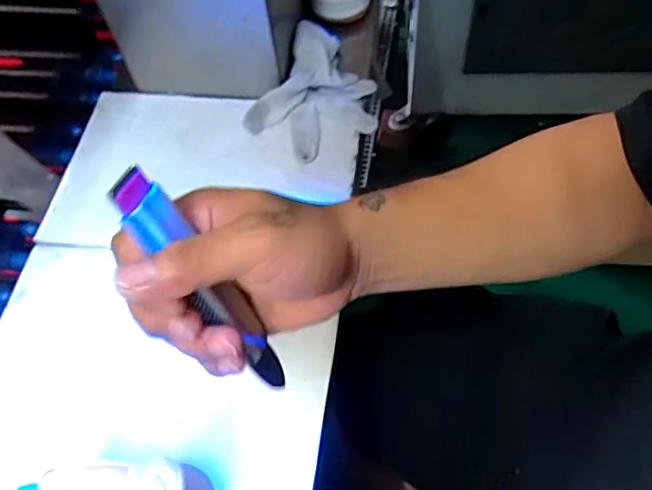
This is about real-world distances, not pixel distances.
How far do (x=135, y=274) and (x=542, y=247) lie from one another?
24.7 cm

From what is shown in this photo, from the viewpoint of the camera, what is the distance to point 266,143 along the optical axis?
22.21 inches

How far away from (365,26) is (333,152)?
22.8 cm

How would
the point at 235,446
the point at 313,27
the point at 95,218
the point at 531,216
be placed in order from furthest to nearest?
the point at 313,27, the point at 95,218, the point at 235,446, the point at 531,216

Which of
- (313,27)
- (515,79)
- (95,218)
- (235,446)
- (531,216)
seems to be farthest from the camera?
(515,79)

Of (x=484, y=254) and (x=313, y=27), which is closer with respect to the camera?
(x=484, y=254)

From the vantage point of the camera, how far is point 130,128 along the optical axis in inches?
22.82

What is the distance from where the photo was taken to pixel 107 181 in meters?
0.540

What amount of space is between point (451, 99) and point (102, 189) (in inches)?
42.03

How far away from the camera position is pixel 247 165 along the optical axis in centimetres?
55.1

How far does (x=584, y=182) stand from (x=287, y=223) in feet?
0.667

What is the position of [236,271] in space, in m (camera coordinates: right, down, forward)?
(-0.039, 0.012, 0.236)

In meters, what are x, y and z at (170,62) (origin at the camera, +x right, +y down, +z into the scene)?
(-0.164, -0.192, 0.568)

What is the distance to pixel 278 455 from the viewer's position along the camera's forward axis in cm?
41.1

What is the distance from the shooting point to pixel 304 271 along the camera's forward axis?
0.826 ft

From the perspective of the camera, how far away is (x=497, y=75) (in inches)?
50.93

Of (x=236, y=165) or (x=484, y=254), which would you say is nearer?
(x=484, y=254)

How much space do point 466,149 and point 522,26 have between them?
1.321ft

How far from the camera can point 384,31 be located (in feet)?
5.579

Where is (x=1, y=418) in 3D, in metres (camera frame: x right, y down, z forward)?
(-0.253, 0.135, 0.417)

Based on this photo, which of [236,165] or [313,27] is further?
[313,27]

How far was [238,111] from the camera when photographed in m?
0.588

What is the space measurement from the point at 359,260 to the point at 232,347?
8.0 centimetres
